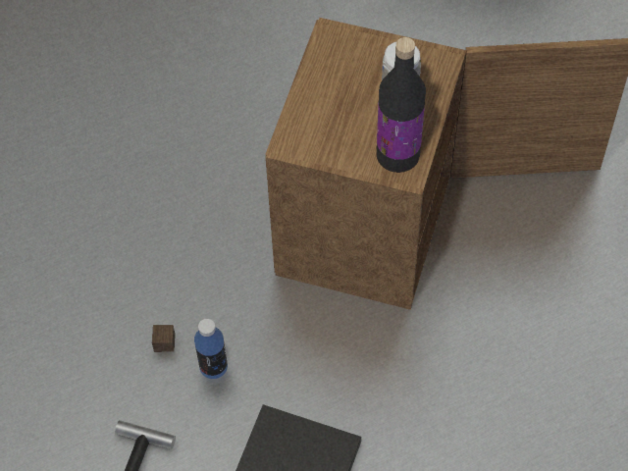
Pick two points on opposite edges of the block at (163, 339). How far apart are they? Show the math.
Actual size: about 5.1 cm
Edge pixels: (163, 325), (163, 351)
Size in pixels = 351 - 325 = 26 px
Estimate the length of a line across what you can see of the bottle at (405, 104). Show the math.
Actual size: about 7.3 cm
Edge pixels: (379, 103), (424, 106)
Size in pixels = sqrt((424 - 379)^2 + (106 - 103)^2) = 45 px
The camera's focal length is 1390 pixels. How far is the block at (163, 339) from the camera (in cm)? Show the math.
Depth = focal length * actual size / size in pixels = 1390 * 5.1 / 26 = 272.7 cm
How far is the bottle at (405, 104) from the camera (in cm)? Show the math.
Depth = focal length * actual size / size in pixels = 1390 * 7.3 / 45 = 225.5 cm
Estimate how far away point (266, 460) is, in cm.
254.8
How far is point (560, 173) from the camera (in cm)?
289.5
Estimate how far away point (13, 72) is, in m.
3.051
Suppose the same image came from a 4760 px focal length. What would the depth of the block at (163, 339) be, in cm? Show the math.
Depth = focal length * actual size / size in pixels = 4760 * 5.1 / 26 = 933.7 cm
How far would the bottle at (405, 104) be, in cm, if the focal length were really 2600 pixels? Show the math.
Depth = focal length * actual size / size in pixels = 2600 * 7.3 / 45 = 421.8 cm
